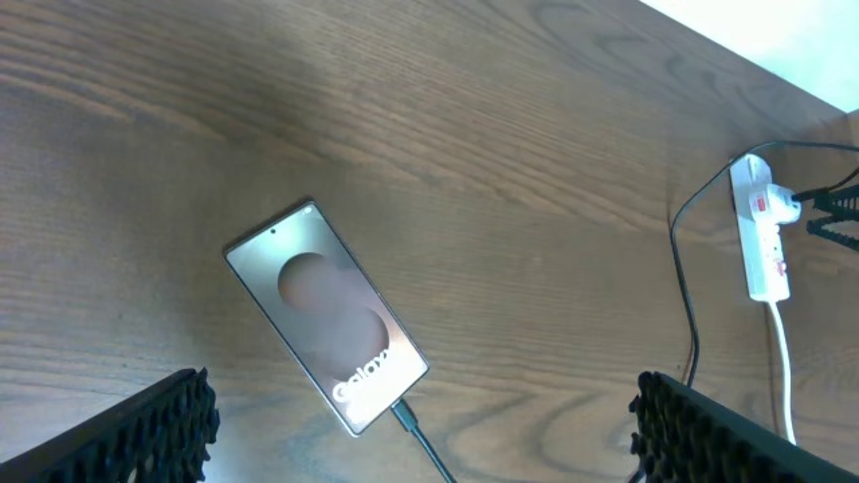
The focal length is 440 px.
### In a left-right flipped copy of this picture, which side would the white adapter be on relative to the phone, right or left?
left

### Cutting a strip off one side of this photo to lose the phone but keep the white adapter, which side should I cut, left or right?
left

